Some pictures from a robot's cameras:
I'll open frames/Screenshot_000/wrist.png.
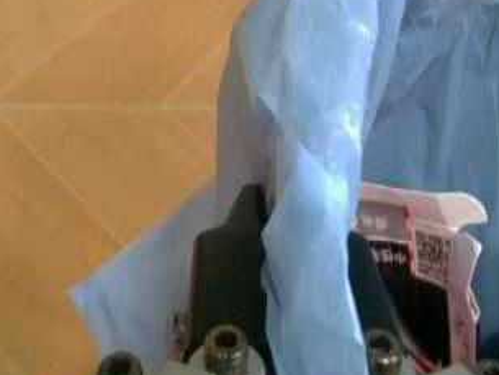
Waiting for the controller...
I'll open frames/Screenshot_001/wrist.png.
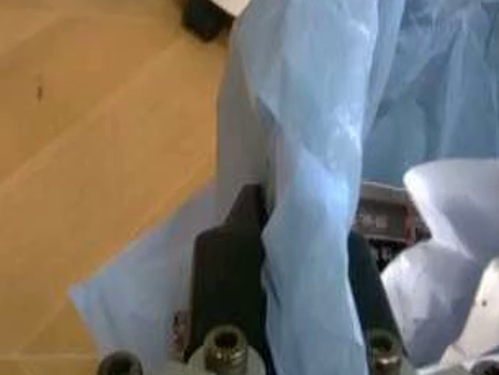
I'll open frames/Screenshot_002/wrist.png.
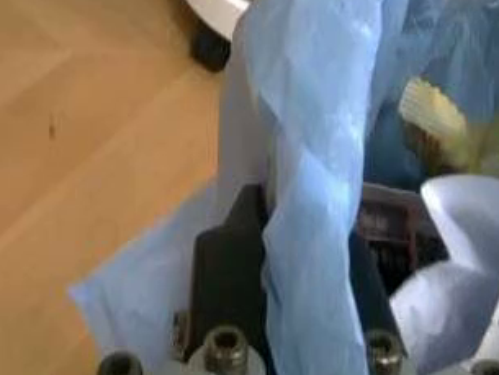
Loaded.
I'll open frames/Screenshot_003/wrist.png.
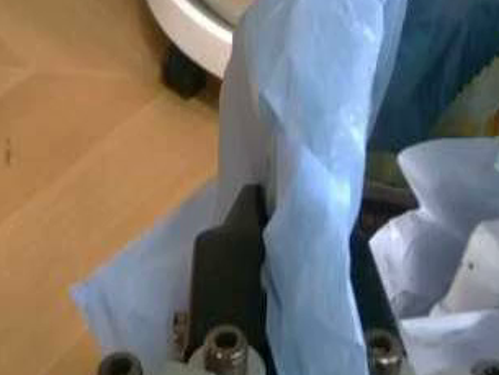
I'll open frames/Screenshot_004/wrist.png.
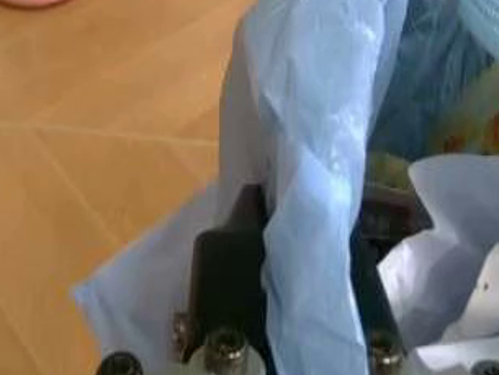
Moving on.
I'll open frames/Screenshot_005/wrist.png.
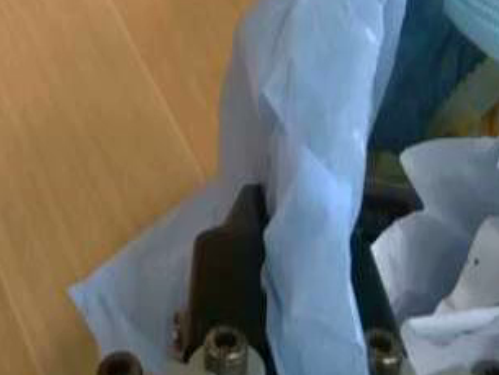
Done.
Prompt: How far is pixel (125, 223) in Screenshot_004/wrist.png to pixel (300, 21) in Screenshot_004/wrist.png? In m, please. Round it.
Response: 0.58 metres

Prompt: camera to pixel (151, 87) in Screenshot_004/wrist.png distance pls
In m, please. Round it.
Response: 0.80 metres

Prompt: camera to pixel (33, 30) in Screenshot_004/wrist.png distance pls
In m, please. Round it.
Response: 0.83 metres

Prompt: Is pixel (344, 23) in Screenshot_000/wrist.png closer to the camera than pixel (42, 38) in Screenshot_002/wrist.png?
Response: Yes

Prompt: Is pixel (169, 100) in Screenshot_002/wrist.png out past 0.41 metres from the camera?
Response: Yes

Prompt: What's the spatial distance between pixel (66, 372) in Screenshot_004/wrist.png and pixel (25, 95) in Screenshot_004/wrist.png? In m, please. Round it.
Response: 0.35 metres

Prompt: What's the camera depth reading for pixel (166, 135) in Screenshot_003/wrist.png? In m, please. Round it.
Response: 0.69 metres

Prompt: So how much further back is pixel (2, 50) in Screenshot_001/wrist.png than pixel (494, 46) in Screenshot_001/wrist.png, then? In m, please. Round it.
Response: 0.50 metres

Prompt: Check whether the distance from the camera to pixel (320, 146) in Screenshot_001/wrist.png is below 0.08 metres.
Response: No

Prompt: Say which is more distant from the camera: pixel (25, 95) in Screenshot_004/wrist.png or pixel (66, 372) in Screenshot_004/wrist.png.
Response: Pixel (25, 95) in Screenshot_004/wrist.png

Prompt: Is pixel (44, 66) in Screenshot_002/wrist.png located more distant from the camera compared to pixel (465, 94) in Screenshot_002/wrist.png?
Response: Yes

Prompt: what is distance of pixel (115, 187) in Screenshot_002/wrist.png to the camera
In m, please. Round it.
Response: 0.65 metres

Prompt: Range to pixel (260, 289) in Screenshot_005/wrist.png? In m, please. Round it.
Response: 0.10 metres

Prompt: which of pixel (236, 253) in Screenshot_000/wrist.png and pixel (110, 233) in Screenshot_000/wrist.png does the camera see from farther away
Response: Pixel (110, 233) in Screenshot_000/wrist.png

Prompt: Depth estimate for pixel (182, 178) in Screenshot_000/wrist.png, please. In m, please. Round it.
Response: 0.60 metres

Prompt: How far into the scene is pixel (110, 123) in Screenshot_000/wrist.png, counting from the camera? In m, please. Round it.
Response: 0.62 metres

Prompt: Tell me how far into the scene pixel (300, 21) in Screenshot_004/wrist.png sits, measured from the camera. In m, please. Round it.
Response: 0.11 metres

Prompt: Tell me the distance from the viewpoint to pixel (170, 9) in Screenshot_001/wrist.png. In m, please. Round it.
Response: 0.79 metres

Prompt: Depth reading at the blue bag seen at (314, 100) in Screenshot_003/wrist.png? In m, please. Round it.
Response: 0.10 metres

